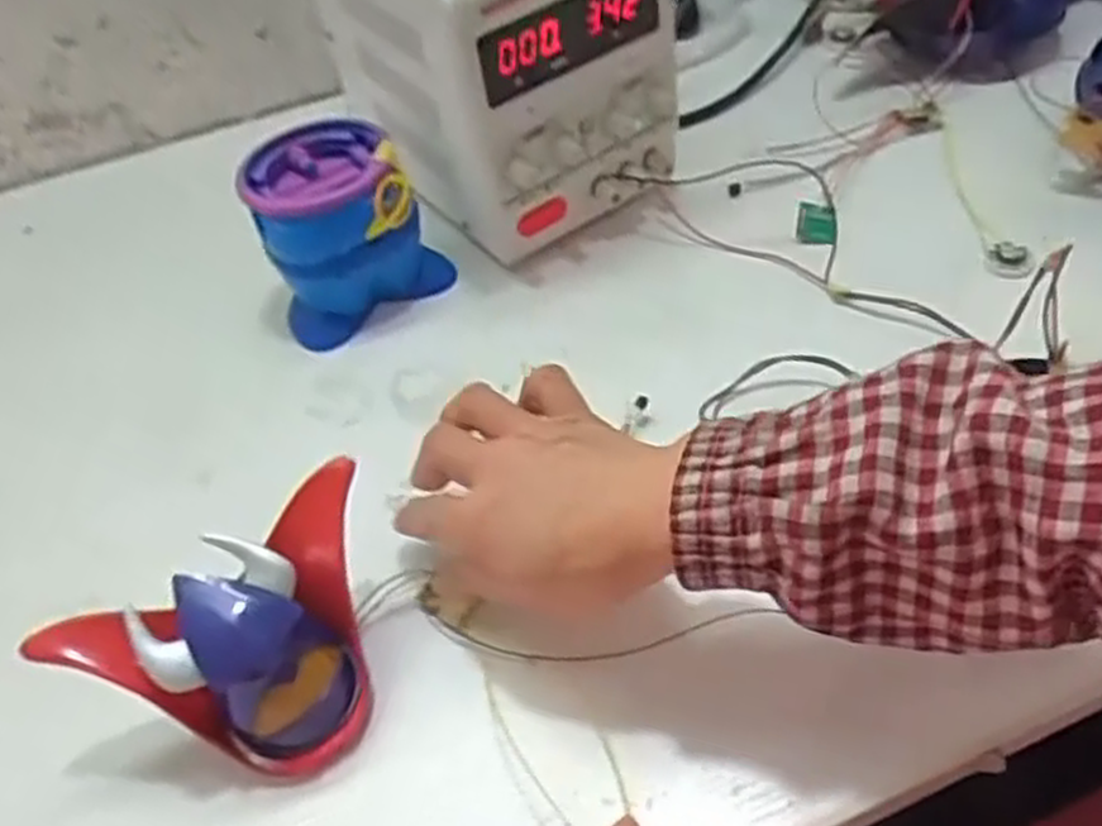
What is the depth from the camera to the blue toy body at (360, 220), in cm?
53.8
